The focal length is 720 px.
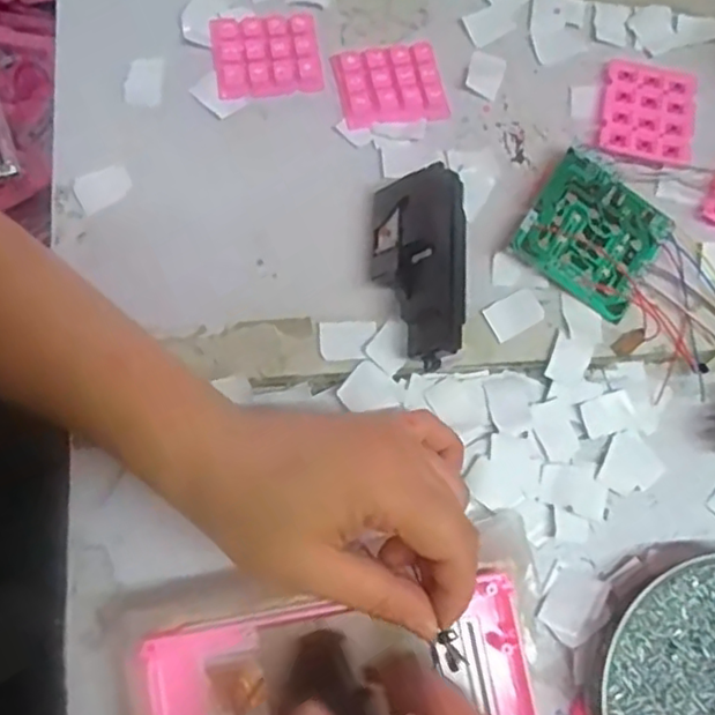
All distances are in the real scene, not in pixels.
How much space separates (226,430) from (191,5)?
0.869 feet

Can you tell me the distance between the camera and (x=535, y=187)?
401 millimetres

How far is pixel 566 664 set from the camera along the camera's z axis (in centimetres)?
35.5

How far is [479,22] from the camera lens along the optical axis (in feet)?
1.397

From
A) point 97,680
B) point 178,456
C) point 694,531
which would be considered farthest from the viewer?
point 694,531

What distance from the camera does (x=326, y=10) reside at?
1.383ft

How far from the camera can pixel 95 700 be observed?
13.18 inches

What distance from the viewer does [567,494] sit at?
0.371 m

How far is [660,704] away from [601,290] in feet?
0.670

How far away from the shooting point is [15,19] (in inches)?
37.03

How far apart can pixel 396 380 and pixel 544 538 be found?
109 mm

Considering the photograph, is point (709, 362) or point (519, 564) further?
point (709, 362)

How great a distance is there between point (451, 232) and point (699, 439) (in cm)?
17.3

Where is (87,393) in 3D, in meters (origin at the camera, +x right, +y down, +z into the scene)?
(-0.110, 0.015, 0.290)

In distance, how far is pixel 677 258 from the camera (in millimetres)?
393

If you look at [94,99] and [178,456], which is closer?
[178,456]

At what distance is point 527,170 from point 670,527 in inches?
8.05

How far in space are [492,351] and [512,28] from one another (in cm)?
19.6

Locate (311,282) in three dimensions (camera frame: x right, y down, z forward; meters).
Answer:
(-0.025, -0.040, 0.380)

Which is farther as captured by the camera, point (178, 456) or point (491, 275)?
point (491, 275)

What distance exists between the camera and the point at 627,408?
0.383 metres

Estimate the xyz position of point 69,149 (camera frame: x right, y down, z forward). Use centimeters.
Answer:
(-15.6, -11.3, 38.6)

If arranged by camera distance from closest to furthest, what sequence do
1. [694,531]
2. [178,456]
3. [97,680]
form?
[178,456] → [97,680] → [694,531]
